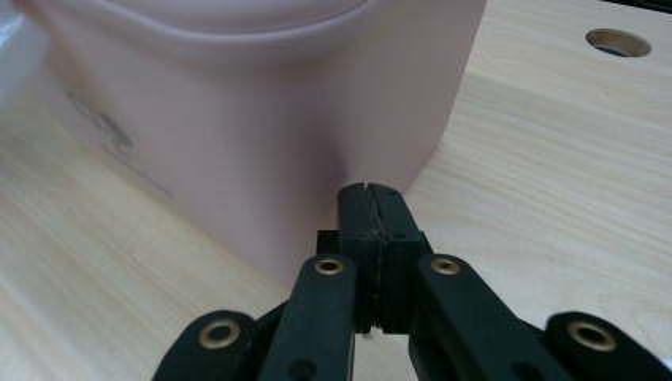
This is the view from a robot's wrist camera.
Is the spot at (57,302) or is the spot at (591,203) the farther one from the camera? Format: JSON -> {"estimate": "spot at (591,203)"}
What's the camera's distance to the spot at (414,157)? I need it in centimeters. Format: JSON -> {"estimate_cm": 18.0}
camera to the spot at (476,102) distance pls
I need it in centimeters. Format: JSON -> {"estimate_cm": 24.8}
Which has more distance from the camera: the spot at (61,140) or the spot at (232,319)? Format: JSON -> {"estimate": "spot at (61,140)"}
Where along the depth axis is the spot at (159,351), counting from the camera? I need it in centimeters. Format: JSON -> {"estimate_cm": 14.5}
